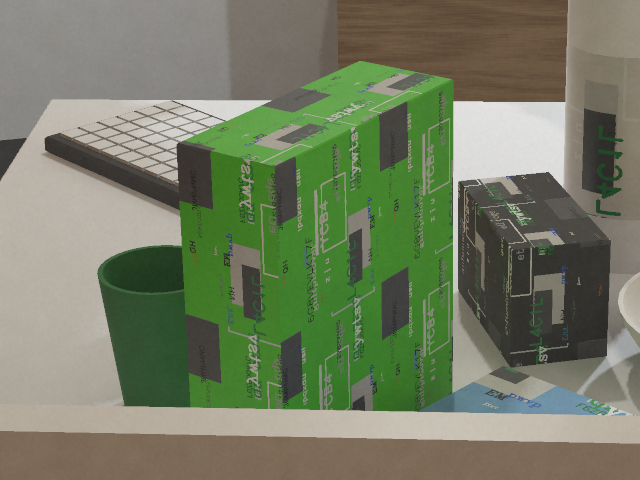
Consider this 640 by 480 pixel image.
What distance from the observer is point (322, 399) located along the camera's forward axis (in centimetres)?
108.3

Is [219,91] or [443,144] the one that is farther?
[219,91]

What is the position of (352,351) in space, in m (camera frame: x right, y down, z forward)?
(0.018, 0.061, 1.097)

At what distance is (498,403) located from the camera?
3.726 feet

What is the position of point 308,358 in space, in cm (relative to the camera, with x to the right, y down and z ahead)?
(-0.6, 6.2, 106.3)

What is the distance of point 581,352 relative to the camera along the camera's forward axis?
126.1 centimetres

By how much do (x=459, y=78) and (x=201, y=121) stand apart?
5.941ft

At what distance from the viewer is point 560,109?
1.698 metres

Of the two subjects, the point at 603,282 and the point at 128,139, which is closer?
the point at 603,282

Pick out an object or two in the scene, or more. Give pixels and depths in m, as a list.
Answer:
- cup [148,324]: 1.160 m

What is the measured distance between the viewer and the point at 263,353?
1.049 meters

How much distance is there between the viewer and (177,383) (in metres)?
1.182

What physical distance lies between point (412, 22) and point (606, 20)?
2.074 meters

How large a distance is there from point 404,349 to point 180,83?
2804 mm

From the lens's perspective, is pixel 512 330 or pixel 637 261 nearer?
pixel 512 330

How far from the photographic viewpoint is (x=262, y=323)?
104.2 cm

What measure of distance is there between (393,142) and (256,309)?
0.401 ft

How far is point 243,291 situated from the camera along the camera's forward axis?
41.04 inches
